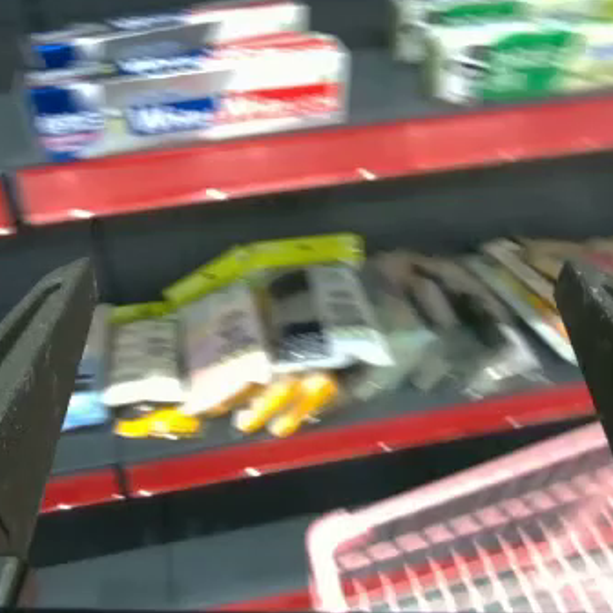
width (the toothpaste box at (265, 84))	2.2 inches
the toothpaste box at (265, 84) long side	9.6 inches
